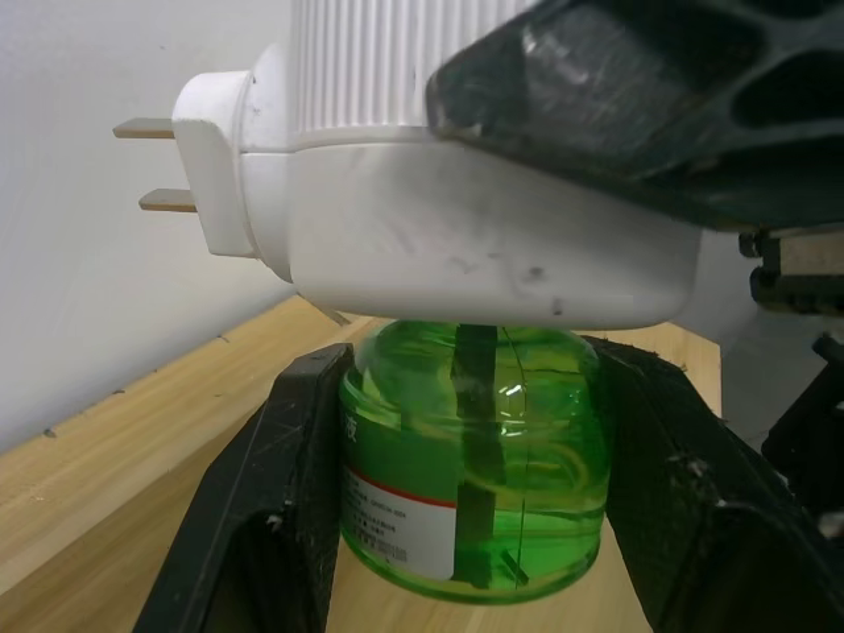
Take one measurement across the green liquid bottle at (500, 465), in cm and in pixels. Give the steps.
Physical size ≈ 3.8 cm
Opposite edges: (343, 456), (609, 472)
Apparent size = √((609 - 343)² + (472 - 456)²) = 266 px
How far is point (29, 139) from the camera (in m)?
0.180
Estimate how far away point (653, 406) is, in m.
0.068
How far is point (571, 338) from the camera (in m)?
0.080
